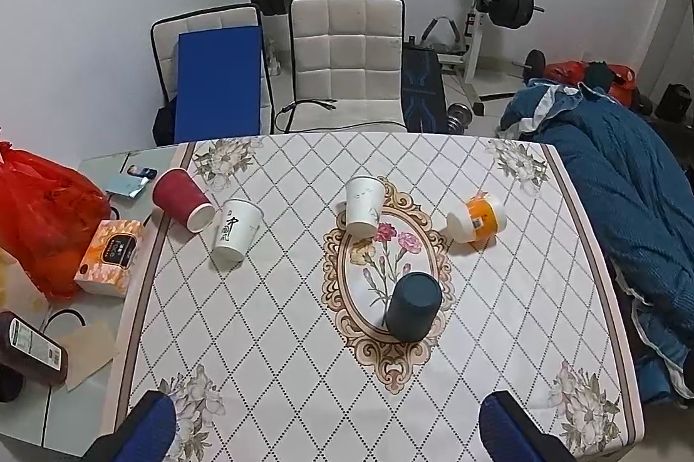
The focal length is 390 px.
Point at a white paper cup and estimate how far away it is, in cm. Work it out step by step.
Position in the image: (240, 217)
Edges: (221, 259), (248, 202)
Span in pixels = √((248 − 221)² + (259 − 202)²) = 63 px
True span ≈ 10.5 cm
Distance from the camera = focal length × true span ÷ span in pixels = 390 × 10.5 ÷ 63 = 65.0 cm
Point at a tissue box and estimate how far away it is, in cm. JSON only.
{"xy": [104, 271], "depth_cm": 58.3}
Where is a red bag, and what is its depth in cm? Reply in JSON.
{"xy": [39, 208], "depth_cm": 53.6}
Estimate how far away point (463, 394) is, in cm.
51.9
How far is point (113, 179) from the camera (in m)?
0.75
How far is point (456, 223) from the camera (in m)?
0.61
